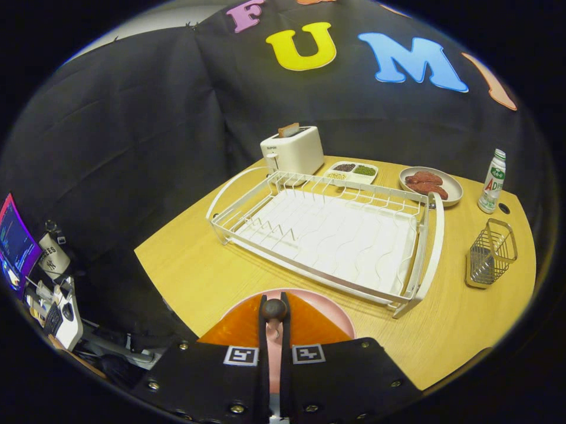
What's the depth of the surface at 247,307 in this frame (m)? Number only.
0.117
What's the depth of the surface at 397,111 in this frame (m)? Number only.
0.488
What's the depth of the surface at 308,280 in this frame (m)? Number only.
0.291
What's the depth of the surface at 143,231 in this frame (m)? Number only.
0.779
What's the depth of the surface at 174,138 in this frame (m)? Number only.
0.777
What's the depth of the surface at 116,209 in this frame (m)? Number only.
0.645
